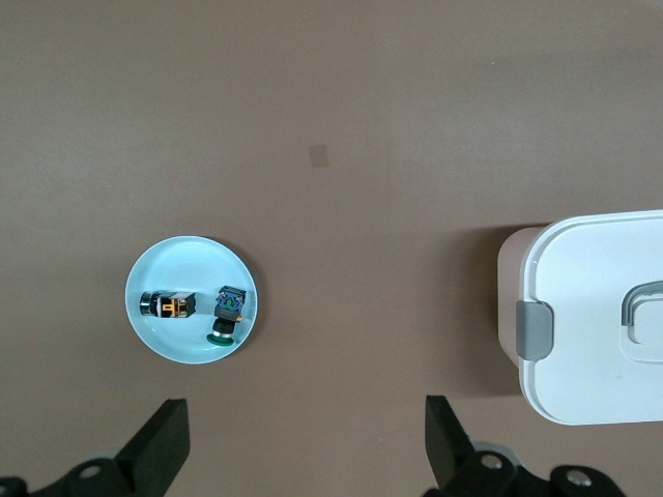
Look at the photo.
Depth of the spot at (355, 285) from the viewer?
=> It's about 57.6 centimetres away.
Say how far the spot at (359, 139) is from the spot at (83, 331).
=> It's about 48.8 centimetres.
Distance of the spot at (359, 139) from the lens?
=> 55.0 centimetres from the camera.
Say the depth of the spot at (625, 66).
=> Close to 53.9 centimetres.
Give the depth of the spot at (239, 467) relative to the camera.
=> It's about 61.2 centimetres away.
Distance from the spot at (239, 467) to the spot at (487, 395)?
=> That's roughly 39.3 centimetres.
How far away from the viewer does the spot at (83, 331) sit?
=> Its depth is about 58.4 centimetres.
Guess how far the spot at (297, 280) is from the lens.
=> About 57.5 centimetres from the camera.
